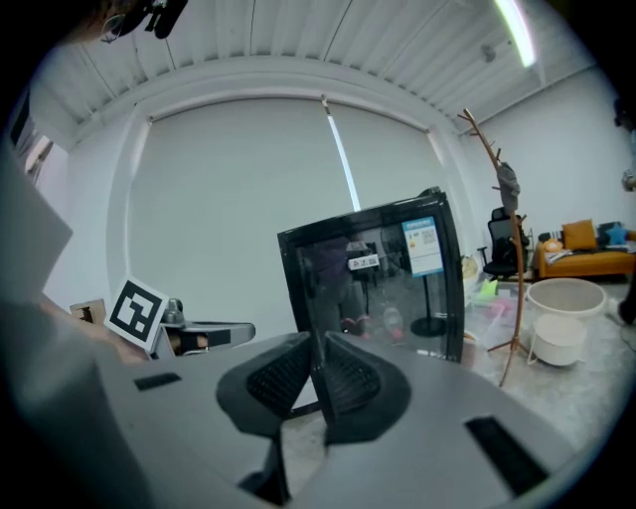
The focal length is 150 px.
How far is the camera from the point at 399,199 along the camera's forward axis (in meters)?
1.30

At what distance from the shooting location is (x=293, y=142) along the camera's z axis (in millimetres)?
1028

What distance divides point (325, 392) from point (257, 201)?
1.05 m

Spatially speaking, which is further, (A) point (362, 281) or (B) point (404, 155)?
(B) point (404, 155)

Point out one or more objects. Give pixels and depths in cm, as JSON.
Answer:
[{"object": "fridge", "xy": [378, 278], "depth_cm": 29.1}]

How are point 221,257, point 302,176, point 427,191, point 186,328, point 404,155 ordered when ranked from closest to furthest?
1. point 186,328
2. point 427,191
3. point 221,257
4. point 302,176
5. point 404,155

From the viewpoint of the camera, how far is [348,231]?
298mm

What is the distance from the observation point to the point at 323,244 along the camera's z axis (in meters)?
0.32

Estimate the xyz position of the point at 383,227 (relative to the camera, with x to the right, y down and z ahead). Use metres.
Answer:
(0.125, -0.057, 0.279)

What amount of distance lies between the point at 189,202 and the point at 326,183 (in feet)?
3.28

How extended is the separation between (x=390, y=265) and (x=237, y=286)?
35.70 inches

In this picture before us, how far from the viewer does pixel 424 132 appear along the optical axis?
162.8 centimetres

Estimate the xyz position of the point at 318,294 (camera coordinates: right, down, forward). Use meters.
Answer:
(-0.002, 0.086, 0.328)

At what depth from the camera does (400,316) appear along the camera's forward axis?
0.28 m

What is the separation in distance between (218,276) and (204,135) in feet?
3.66

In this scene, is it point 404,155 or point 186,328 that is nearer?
point 186,328

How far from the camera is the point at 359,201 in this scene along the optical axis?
116.0 centimetres

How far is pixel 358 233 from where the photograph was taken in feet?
0.96
